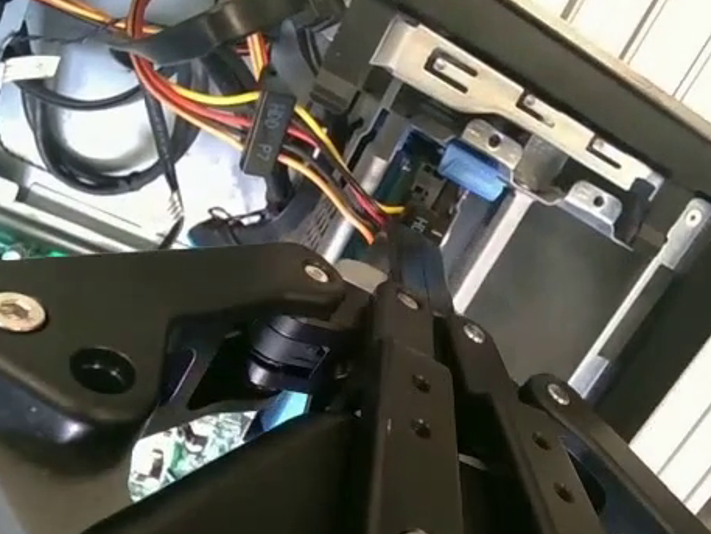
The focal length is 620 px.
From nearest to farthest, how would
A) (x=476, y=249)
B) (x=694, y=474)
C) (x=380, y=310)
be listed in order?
(x=380, y=310) < (x=476, y=249) < (x=694, y=474)

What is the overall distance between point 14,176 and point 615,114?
26.8 cm

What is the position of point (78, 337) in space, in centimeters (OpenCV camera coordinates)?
(-3.2, 0.8, 7.3)

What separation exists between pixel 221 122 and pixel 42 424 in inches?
4.19

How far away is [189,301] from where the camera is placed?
8.9cm

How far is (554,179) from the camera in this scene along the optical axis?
0.170 meters

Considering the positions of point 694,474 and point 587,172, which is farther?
point 694,474

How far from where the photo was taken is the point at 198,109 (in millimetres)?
155

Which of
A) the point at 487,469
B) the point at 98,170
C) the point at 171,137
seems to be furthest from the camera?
the point at 98,170

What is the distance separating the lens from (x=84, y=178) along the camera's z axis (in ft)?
0.974

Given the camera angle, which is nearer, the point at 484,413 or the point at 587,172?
the point at 484,413

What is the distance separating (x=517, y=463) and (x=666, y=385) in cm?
11.6

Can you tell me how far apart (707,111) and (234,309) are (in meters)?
0.337

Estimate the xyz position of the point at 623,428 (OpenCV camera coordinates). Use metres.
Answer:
(0.081, 0.049, 0.181)

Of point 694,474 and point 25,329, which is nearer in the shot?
point 25,329

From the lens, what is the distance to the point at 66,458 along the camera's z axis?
66 millimetres

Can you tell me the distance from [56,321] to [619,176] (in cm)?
13.4

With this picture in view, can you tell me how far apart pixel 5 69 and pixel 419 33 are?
188 millimetres

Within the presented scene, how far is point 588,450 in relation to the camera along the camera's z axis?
10.3cm

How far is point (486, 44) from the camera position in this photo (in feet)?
0.445

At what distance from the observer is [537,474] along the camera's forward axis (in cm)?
8.2

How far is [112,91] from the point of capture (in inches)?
11.28

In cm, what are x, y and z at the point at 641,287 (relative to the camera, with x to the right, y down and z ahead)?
(8.1, 0.6, 17.1)
